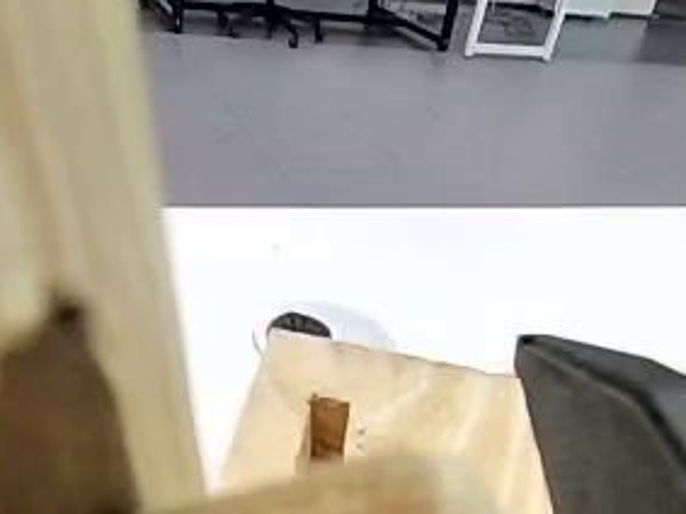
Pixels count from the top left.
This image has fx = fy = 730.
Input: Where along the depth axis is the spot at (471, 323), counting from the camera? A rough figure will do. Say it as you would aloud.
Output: Thirty-eight centimetres
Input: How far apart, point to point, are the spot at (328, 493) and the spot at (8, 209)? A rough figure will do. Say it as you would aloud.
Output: Four centimetres
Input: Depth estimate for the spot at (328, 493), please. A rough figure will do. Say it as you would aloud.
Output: Six centimetres
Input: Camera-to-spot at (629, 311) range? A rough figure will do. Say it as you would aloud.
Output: Forty-three centimetres
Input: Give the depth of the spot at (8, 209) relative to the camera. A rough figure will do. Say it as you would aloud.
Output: Six centimetres
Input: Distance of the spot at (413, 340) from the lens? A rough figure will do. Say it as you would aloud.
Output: Thirty-five centimetres
